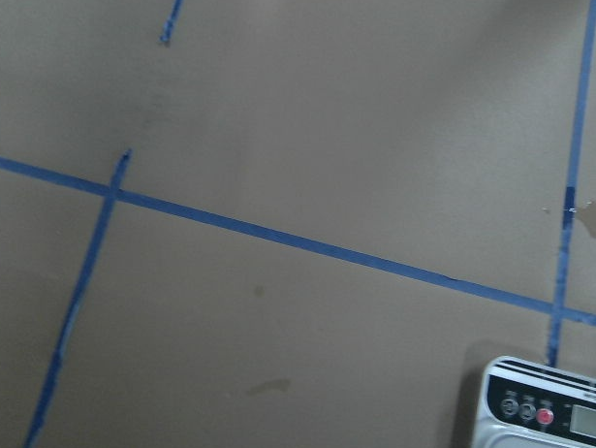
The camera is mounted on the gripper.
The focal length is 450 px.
sensor-to-surface at [318, 211] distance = 40.1 centimeters.
real distance the surface at [47, 41] to the surface at [318, 211] = 29.8 centimeters.
depth reading for the surface at [228, 48] = 42.6 centimeters.
the surface at [544, 160] camera distance = 42.1 centimeters.
range to the surface at [47, 41] = 41.9 centimeters.
sensor-to-surface at [137, 217] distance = 39.2 centimeters.
the surface at [138, 66] to the surface at [228, 48] straight line = 8.5 centimeters.
